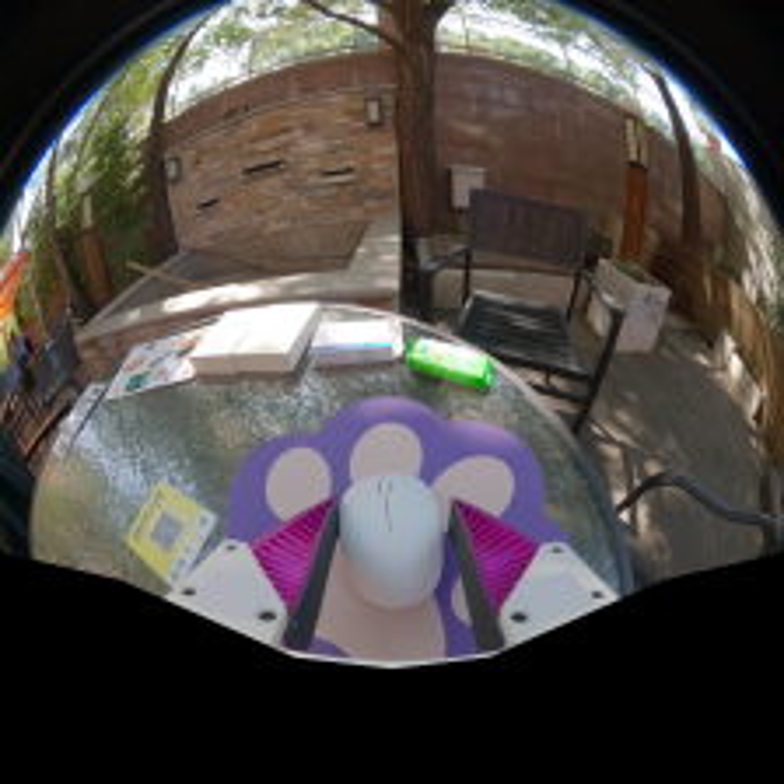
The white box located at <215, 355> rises 29mm from the table.
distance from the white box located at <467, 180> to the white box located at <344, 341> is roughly 2849mm
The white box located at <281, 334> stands 28mm high.
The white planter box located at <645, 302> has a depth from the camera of 1344mm.
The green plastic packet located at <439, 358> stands 19mm high.
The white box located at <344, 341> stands 18mm high.
